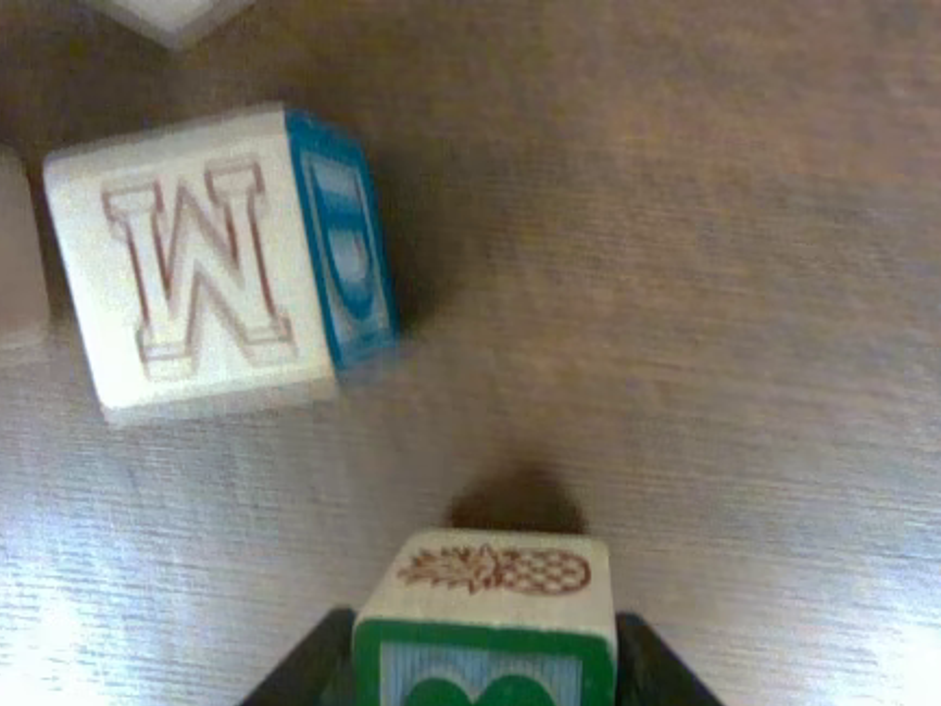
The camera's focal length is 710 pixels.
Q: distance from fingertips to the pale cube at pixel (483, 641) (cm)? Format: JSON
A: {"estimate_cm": 2.1}
